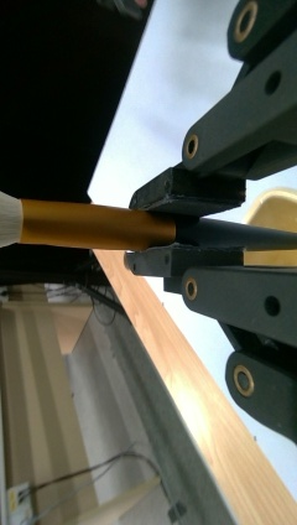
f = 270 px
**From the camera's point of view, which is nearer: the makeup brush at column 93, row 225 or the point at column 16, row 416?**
The makeup brush at column 93, row 225.

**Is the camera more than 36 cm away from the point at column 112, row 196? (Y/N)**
Y.

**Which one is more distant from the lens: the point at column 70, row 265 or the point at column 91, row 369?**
The point at column 91, row 369.

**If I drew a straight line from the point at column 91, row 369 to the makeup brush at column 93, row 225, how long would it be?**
About 212.0 cm.

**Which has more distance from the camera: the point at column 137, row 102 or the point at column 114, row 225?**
The point at column 137, row 102.

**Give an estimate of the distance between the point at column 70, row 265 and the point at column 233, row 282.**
About 162.5 cm.

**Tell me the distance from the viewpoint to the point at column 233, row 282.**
About 5.9 cm.

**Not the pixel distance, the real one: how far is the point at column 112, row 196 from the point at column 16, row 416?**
About 124.5 cm.

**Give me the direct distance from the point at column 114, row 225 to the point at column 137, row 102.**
About 52.8 cm.

